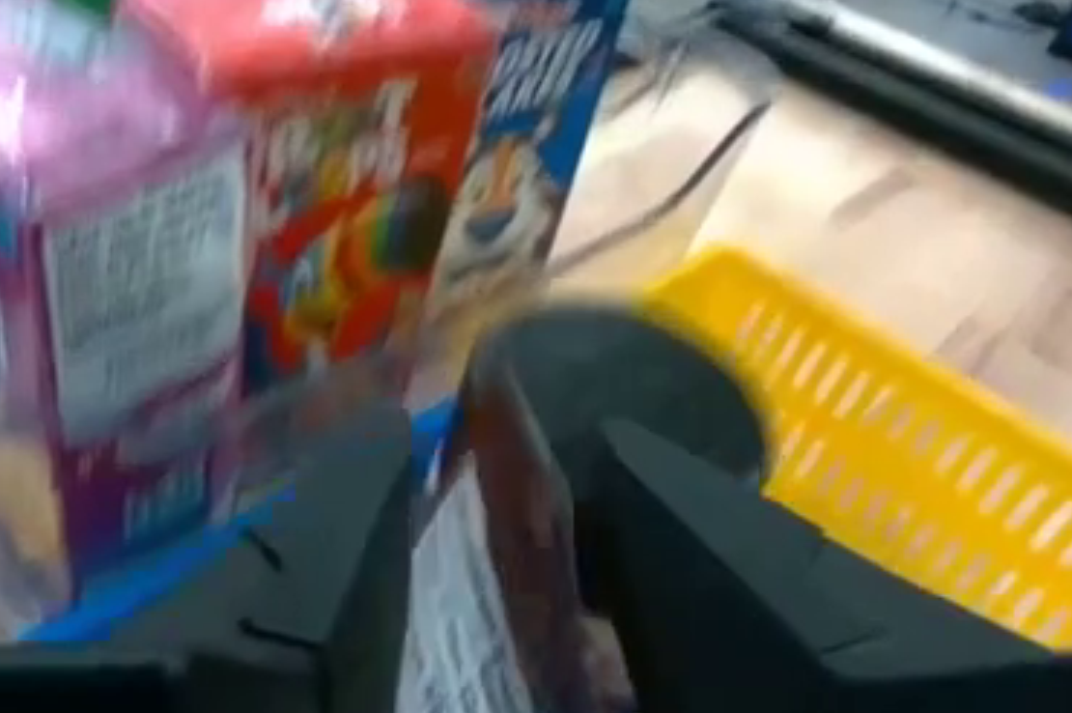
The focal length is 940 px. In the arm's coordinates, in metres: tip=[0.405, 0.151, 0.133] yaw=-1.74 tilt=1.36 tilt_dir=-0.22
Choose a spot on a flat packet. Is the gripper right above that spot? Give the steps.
Flat packet: at (456, 630)
Going straight down, the gripper lands at: (501, 465)
Gap right in the picture ~ -0.001 m
Gap up in the picture ~ -0.008 m
Picture right, in the arm's axes = (cos(yaw), sin(yaw)) = (cos(-1.74), sin(-1.74)) = (-0.168, -0.986)
Picture up, in the arm's axes = (-sin(yaw), cos(yaw)) = (0.986, -0.168)
Move = gap right * picture right + gap up * picture up = -0.001 * (-0.168, -0.986) + (-0.008) * (0.986, -0.168) = (-0.008, 0.002) m
Target = tip + move = (0.405, 0.151) + (-0.008, 0.002) = (0.397, 0.153) m
Length of the move = sqrt((-0.008)**2 + 0.002**2) = 0.008 m
Lined up (within 0.02 m)? 0.008 < 0.02, so yes
